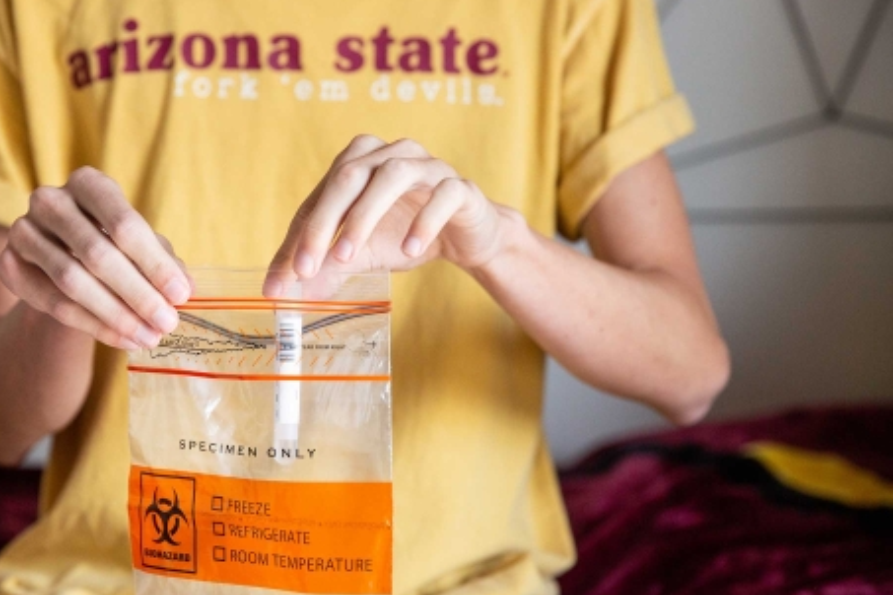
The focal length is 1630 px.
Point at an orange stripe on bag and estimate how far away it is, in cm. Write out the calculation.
Position in the image: (263, 532)
Opposite edges: (131, 517), (391, 544)
Apparent size = sqrt((391 - 131)^2 + (544 - 517)^2) = 261 px
Actual size ≈ 14.9 cm
Distance from the camera = focal length * actual size / apparent size = 1630 * 14.9 / 261 = 93.1 cm
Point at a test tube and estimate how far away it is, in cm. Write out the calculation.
Position in the image: (286, 387)
Opposite edges: (284, 462), (290, 312)
Apparent size = sqrt((290 - 284)^2 + (462 - 312)^2) = 150 px
Actual size ≈ 8.6 cm
Distance from the camera = focal length * actual size / apparent size = 1630 * 8.6 / 150 = 93.5 cm
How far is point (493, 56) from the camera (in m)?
1.180
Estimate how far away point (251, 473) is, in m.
0.936
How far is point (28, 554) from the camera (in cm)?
116.9
